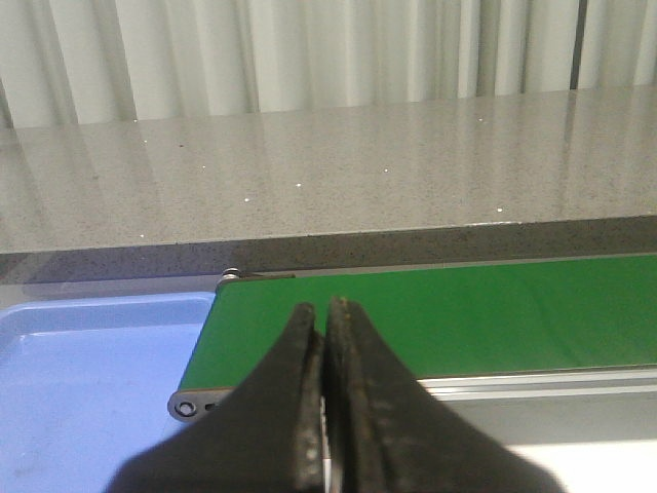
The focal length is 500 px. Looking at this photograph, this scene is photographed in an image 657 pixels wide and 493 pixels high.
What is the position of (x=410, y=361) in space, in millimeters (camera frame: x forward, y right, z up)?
(380, 61, -103)

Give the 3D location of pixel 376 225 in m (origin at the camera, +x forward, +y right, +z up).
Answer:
(0.542, 0.051, -0.002)

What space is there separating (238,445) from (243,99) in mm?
1150

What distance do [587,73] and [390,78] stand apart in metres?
0.420

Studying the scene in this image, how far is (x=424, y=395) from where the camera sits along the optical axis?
7.5 cm

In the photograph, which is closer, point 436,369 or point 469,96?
point 436,369

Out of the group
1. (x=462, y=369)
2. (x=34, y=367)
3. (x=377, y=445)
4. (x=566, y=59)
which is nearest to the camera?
(x=377, y=445)

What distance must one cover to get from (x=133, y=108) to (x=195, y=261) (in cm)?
75.2

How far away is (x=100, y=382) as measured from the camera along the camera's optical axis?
0.488 meters

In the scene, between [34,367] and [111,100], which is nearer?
[34,367]

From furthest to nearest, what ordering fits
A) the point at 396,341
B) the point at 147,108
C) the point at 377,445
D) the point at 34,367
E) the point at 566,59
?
1. the point at 147,108
2. the point at 566,59
3. the point at 34,367
4. the point at 396,341
5. the point at 377,445

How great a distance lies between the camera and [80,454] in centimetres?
40.9

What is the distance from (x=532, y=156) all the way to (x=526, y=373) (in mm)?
425

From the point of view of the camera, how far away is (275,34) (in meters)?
1.062

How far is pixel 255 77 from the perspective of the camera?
1.149m

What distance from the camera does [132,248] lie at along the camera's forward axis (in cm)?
54.7

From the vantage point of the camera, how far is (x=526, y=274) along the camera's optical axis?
471 millimetres

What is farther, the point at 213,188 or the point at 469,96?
the point at 469,96

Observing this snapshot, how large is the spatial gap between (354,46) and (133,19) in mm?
468

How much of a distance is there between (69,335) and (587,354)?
0.518 m

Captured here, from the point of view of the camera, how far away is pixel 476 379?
361 millimetres

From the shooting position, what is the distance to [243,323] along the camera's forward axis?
17.39 inches

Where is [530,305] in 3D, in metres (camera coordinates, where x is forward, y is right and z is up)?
(0.429, 0.170, -0.069)
